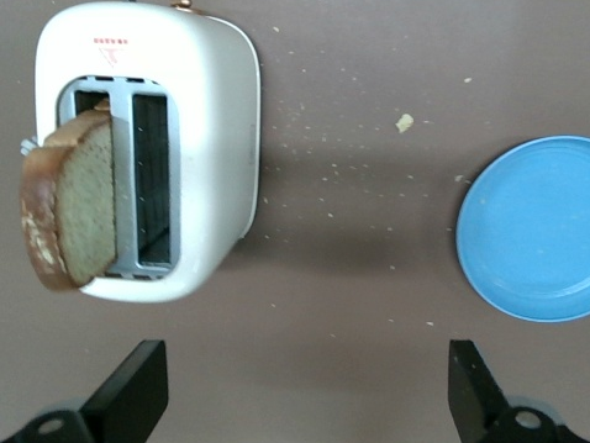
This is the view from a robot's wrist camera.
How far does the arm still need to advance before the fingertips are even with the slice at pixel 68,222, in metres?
The slice at pixel 68,222: 0.125 m.
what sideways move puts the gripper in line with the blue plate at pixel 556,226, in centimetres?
My estimate is 23.6 cm right.
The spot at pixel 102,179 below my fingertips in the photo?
No.
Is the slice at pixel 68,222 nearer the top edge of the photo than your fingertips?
Yes.
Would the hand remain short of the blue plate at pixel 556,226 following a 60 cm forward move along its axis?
No
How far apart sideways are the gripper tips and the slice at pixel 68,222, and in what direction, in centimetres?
15.4 cm left, more or less.
